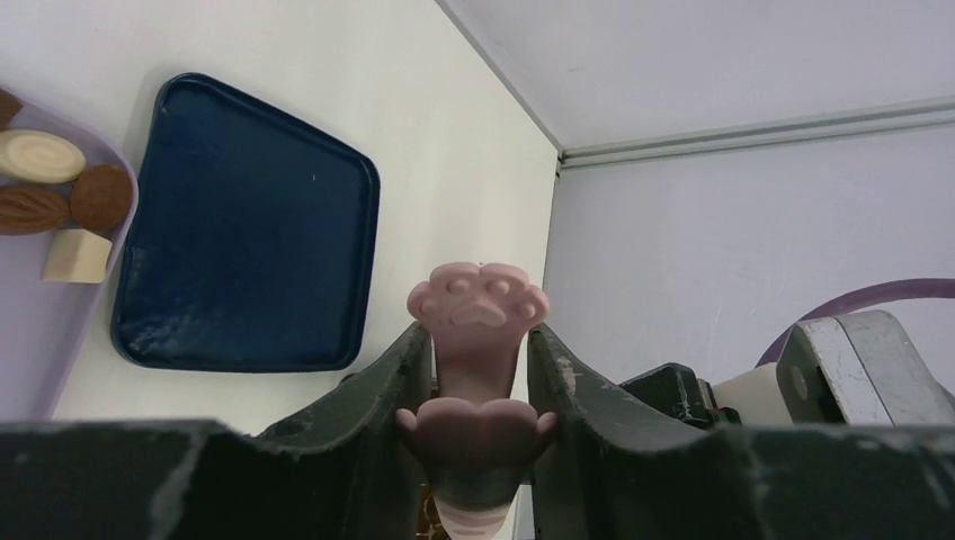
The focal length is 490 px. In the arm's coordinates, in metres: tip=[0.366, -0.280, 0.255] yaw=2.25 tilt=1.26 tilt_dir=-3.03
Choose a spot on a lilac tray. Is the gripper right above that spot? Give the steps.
Lilac tray: at (44, 308)
Going straight down, the gripper lands at: (116, 319)
Offset right in the image ≈ -0.031 m
Offset up in the image ≈ 0.007 m
Image right, in the arm's axes = (cos(yaw), sin(yaw)) = (cos(2.25), sin(2.25)) = (-0.628, 0.778)
Image up, in the arm's axes = (-sin(yaw), cos(yaw)) = (-0.778, -0.628)
Move = offset right · image right + offset up · image up = -0.031 · (-0.628, 0.778) + 0.007 · (-0.778, -0.628) = (0.014, -0.029) m
New position = tip + move = (0.366, -0.280) + (0.014, -0.029) = (0.380, -0.309) m
Length of the move = √(0.014² + (-0.029)²) = 0.032 m
Lined up (within 0.02 m)? 0.032 ≥ 0.02, so no
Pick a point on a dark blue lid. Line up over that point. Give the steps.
Dark blue lid: at (250, 253)
Going straight down, the gripper lands at: (116, 319)
Offset right in the image ≈ 0.081 m
Offset up in the image ≈ 0.043 m
Image right, in the arm's axes = (cos(yaw), sin(yaw)) = (cos(2.25), sin(2.25)) = (-0.628, 0.778)
Image up, in the arm's axes = (-sin(yaw), cos(yaw)) = (-0.778, -0.628)
Move = offset right · image right + offset up · image up = 0.081 · (-0.628, 0.778) + 0.043 · (-0.778, -0.628) = (-0.084, 0.036) m
New position = tip + move = (0.366, -0.280) + (-0.084, 0.036) = (0.282, -0.244) m
Length of the move = √((-0.084)² + 0.036²) = 0.091 m
Lined up to begin with (within 0.02 m)? 0.091 ≥ 0.02, so no
